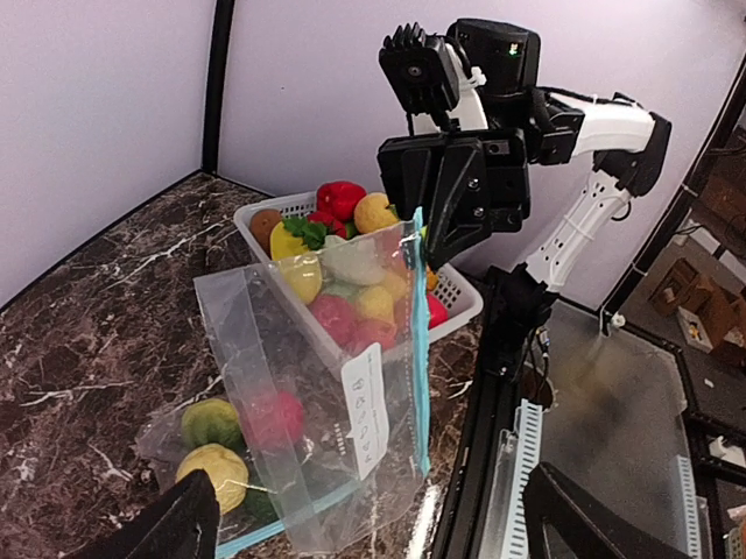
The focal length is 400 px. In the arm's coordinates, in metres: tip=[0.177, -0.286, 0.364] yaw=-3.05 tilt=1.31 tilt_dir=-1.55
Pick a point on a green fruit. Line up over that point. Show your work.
Green fruit: pixel (208, 419)
Where the gripper would land: below the image
Error right in the image ≈ -0.103 m
Error up in the image ≈ 0.163 m
Image right, in the arm's axes = (cos(yaw), sin(yaw)) = (cos(-3.05), sin(-3.05)) = (-0.996, -0.091)
Image up, in the arm's axes = (-sin(yaw), cos(yaw)) = (0.091, -0.996)
Move = error right × image right + error up × image up = -0.103 × (-0.996, -0.091) + 0.163 × (0.091, -0.996) = (0.117, -0.153) m
Target = tip + move = (0.177, -0.286) + (0.117, -0.153) = (0.294, -0.439) m
Length of the move = √(0.117² + (-0.153)²) = 0.193 m
Lined up to begin with (within 0.02 m)? 0.193 ≥ 0.02, so no
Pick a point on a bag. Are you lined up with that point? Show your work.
Bag: pixel (317, 334)
Where the gripper would land: below the image
Error right in the image ≈ -0.014 m
Error up in the image ≈ 0.085 m
Image right, in the arm's axes = (cos(yaw), sin(yaw)) = (cos(-3.05), sin(-3.05)) = (-0.996, -0.091)
Image up, in the arm's axes = (-sin(yaw), cos(yaw)) = (0.091, -0.996)
Move = error right × image right + error up × image up = -0.014 × (-0.996, -0.091) + 0.085 × (0.091, -0.996) = (0.022, -0.083) m
Target = tip + move = (0.177, -0.286) + (0.022, -0.083) = (0.199, -0.369) m
Length of the move = √(0.022² + (-0.083)²) = 0.086 m
Lined up (within 0.02 m)? 0.086 ≥ 0.02, so no
